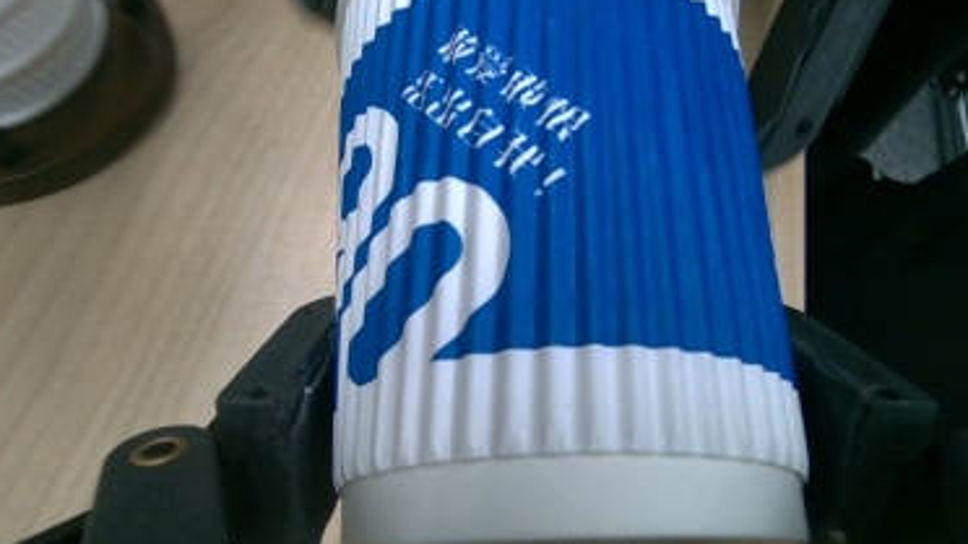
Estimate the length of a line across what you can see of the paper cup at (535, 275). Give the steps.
Physical size: about 5.3 cm
Edges: (339, 275), (774, 275)
Size in pixels = 774 - 339 = 435 px
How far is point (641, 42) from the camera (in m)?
0.067
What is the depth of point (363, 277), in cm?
6.8
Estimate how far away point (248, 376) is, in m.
0.073
